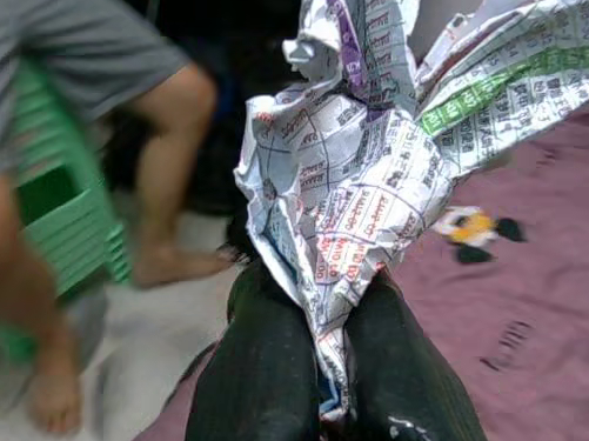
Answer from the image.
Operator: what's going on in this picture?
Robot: a dark gripper is holding a crumpled sheet of printed paper above a mauve cloth, with someone's bare legs and green plastic furniture blurred on the left.
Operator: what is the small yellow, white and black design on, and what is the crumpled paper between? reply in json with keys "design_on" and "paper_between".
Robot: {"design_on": "mauve cloth", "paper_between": "dark gripper fingers"}
Operator: So how far away from us is point (540, 246) in this picture?
Robot: About 71.6 centimetres
Operator: Say the depth of the crumpled printed paper at pixel (390, 149).
Robot: About 8.2 centimetres
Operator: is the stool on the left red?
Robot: no, the stool is green.
Operator: quick check: point (394, 156) or point (60, 418) closer to cam?
Robot: Point (394, 156)
